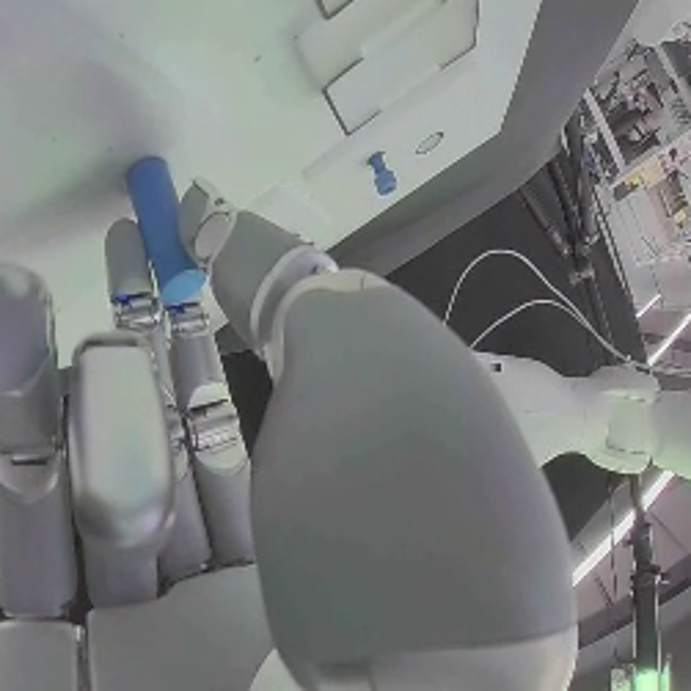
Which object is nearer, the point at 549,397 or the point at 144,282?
the point at 144,282

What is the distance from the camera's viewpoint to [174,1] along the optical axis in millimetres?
78

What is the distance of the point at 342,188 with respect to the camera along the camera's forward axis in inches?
9.81

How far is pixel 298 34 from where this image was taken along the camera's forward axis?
11.6 centimetres

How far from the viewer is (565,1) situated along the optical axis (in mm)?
175

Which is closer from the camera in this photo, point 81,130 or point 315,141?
point 81,130

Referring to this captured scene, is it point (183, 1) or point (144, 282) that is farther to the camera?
point (144, 282)

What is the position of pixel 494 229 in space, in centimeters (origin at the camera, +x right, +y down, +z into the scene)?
(30.8, -18.6, 72.5)

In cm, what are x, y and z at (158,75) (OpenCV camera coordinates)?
(-5.7, -7.0, 9.6)

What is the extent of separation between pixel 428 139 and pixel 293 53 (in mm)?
142

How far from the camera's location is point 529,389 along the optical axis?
0.41m

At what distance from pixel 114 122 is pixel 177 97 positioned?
2.3 centimetres

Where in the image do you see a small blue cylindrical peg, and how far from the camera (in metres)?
(158, 216), 0.113 metres

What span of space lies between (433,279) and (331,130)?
1.928 ft

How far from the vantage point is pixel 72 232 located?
0.13 m

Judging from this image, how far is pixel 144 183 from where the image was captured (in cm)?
11.3

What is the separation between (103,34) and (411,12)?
101 millimetres

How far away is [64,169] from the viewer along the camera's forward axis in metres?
0.10
